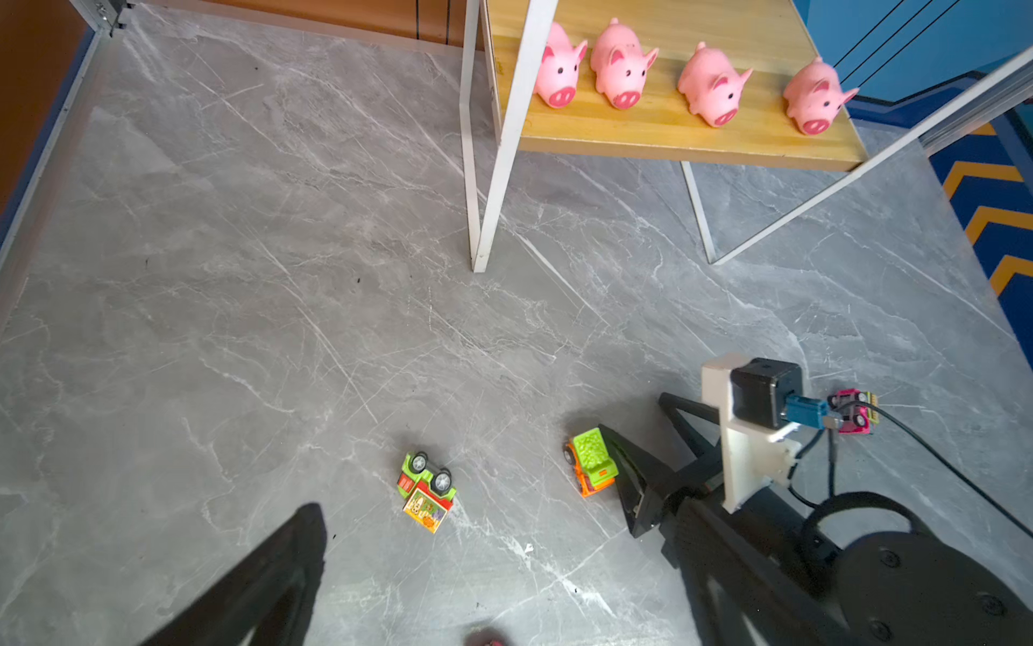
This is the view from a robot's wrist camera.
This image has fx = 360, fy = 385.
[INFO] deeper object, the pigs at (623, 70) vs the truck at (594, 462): the truck
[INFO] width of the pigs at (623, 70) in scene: 3.9 cm
